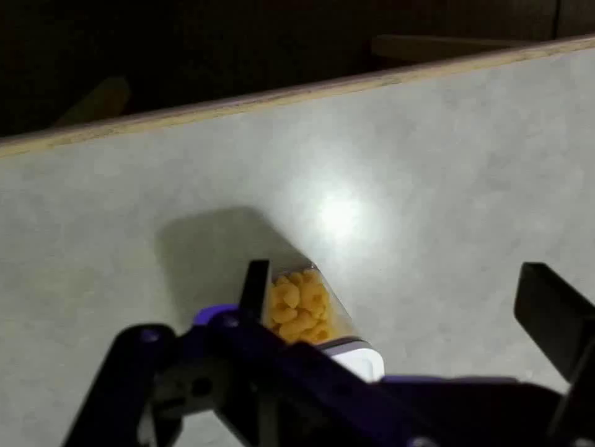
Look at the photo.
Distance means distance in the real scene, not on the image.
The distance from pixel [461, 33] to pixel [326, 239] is 1.107 meters.
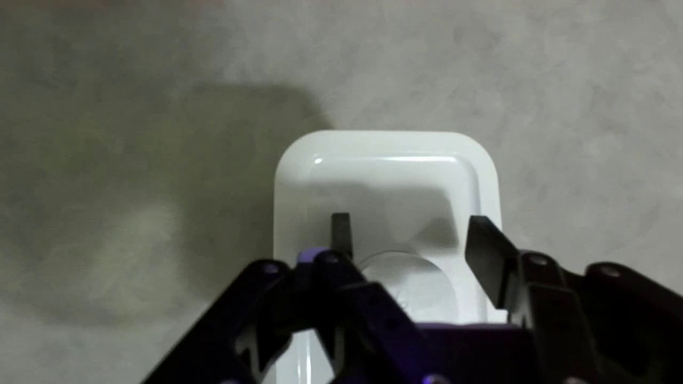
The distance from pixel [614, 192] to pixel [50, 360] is 0.508 meters.
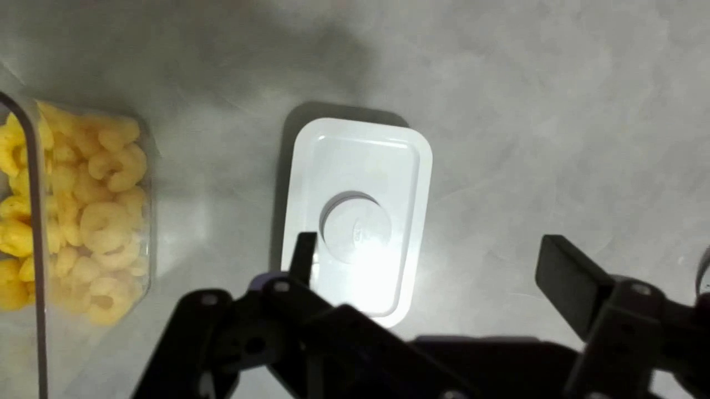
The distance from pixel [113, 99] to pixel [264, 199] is 0.132 meters.
